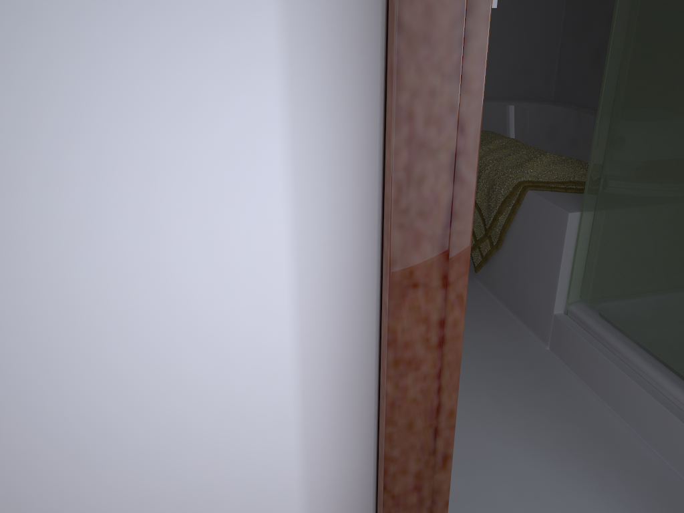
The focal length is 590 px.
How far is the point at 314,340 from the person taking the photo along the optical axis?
0.60 meters

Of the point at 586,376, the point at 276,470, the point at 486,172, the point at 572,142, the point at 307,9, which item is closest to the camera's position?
the point at 307,9

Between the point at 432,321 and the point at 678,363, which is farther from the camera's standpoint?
the point at 678,363

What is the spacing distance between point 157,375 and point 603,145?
4.62 feet

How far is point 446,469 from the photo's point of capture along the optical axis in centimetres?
65

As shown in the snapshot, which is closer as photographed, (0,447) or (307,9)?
(307,9)

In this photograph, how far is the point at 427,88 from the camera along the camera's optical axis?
471 mm

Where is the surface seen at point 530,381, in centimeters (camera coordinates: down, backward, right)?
(36, -171, 54)

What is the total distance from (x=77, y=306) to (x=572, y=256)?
4.98 ft

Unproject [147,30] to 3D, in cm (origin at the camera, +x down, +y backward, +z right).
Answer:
(-17, -45, -15)

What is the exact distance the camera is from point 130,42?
455 mm

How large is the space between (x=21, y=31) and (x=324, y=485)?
54cm

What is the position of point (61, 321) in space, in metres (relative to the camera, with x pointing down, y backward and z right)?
(0.06, -0.53, -0.25)

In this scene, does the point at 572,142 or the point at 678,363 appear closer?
the point at 678,363

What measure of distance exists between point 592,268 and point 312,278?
1.35 m

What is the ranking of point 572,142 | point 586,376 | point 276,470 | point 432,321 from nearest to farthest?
1. point 432,321
2. point 276,470
3. point 586,376
4. point 572,142

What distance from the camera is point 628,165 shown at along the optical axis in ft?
4.96

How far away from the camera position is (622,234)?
1.56m

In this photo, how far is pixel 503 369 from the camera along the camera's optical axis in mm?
1758

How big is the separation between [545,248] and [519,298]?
0.25 meters

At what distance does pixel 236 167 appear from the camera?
512 mm

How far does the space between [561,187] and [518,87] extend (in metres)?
1.74

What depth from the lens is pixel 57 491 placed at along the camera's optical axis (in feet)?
1.96
